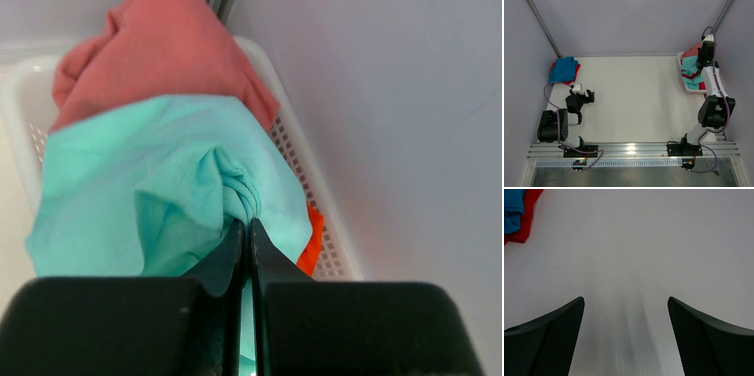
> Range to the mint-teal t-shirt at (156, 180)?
14.6 cm
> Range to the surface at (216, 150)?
15.0 cm
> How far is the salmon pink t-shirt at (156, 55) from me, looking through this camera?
25.0 cm
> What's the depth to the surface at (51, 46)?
36.9 cm
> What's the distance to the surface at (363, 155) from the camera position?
29.1 cm
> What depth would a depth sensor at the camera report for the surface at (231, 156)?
15.1 cm
